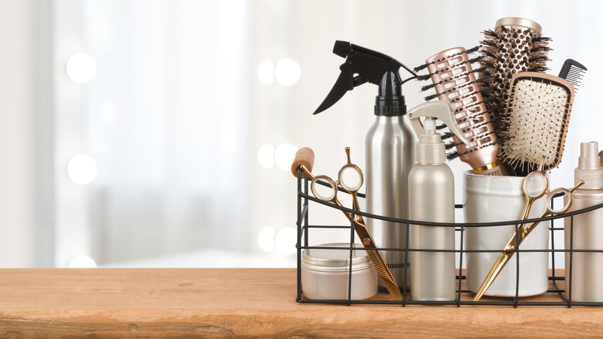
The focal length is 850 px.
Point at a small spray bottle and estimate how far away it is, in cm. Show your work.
Location: (432, 205)
Edge pixels: (432, 102), (432, 300)
Size in pixels = 300 - 102 = 198 px
Physical size ~ 20.1 cm
Depth = focal length * physical size / size in pixels = 850 * 20.1 / 198 = 86.3 cm
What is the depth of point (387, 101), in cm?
90.7
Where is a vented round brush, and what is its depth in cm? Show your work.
Location: (467, 105)
Edge pixels: (445, 50), (488, 174)
Size in pixels = sqrt((488 - 445)**2 + (174 - 50)**2) = 131 px
Physical size ~ 13.7 cm
Depth = focal length * physical size / size in pixels = 850 * 13.7 / 131 = 88.9 cm
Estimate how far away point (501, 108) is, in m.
0.897
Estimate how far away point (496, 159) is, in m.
0.896
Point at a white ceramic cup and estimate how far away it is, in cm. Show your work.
Location: (495, 238)
Edge pixels: (484, 175), (521, 296)
Size in pixels = sqrt((521 - 484)**2 + (296 - 175)**2) = 127 px
Physical size ~ 13.2 cm
Depth = focal length * physical size / size in pixels = 850 * 13.2 / 127 = 88.3 cm
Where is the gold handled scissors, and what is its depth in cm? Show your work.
Location: (358, 218)
Edge pixels: (303, 165), (399, 300)
Size in pixels = sqrt((399 - 303)**2 + (300 - 165)**2) = 166 px
Physical size ~ 17.5 cm
Depth = focal length * physical size / size in pixels = 850 * 17.5 / 166 = 89.6 cm
